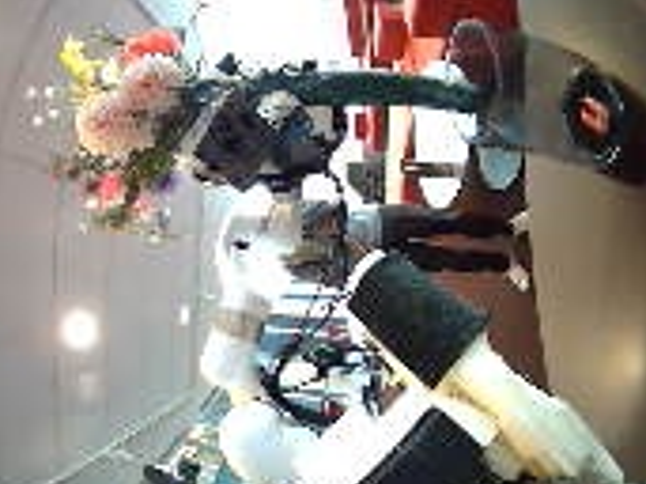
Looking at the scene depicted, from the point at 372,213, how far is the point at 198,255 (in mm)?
2927

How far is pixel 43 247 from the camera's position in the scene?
4.100ft

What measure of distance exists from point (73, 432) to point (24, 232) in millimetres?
1635

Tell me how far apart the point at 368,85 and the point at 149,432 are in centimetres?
360.9

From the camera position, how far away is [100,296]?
177.7 centimetres

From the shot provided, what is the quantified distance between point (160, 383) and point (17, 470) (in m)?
1.946

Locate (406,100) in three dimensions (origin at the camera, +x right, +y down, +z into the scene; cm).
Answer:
(9.1, -14.3, 28.9)

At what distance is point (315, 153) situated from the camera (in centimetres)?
31.1

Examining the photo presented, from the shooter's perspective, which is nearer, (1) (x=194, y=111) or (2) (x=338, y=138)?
(1) (x=194, y=111)

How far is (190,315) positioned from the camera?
3.435 metres

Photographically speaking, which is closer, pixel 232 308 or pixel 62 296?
pixel 232 308

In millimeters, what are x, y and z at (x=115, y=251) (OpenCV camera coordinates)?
(-1722, 31, 1985)

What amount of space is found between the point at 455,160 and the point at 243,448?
5.488 ft

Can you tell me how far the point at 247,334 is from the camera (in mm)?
463

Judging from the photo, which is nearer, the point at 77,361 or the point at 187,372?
the point at 77,361

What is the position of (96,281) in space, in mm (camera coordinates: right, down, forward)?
(-1746, 269, 1747)

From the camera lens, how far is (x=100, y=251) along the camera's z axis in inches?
70.89

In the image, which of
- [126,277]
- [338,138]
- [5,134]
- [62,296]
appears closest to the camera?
[338,138]

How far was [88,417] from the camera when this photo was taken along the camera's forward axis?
1.503 meters

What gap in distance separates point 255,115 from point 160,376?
11.135ft

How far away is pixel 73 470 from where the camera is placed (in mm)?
1202

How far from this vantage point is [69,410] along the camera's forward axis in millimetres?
1316

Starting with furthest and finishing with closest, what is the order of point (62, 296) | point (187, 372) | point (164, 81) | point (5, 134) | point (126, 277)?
1. point (187, 372)
2. point (126, 277)
3. point (62, 296)
4. point (5, 134)
5. point (164, 81)
